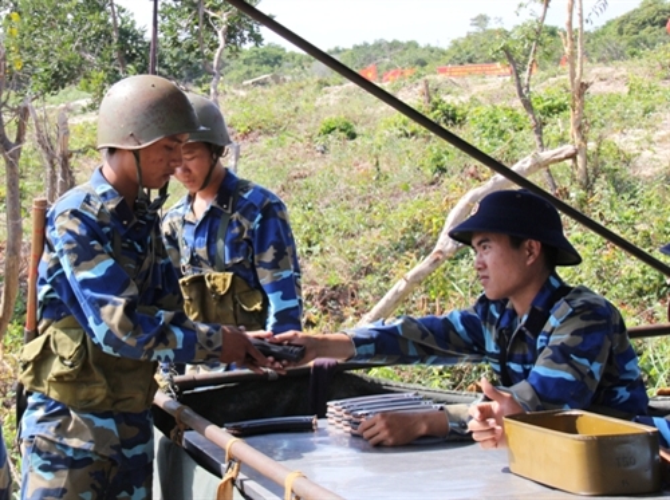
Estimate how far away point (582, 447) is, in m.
2.684
